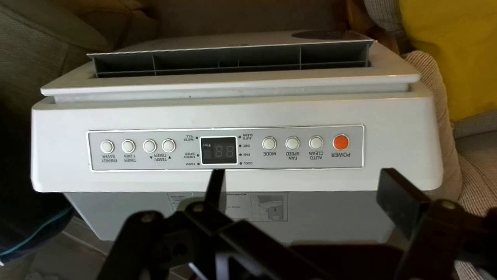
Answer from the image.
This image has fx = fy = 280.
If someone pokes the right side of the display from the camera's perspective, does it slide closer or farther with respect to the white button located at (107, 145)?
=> closer
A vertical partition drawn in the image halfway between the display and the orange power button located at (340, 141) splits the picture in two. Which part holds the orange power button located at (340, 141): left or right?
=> right
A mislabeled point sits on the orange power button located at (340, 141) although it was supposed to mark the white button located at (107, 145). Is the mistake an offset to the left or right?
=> right
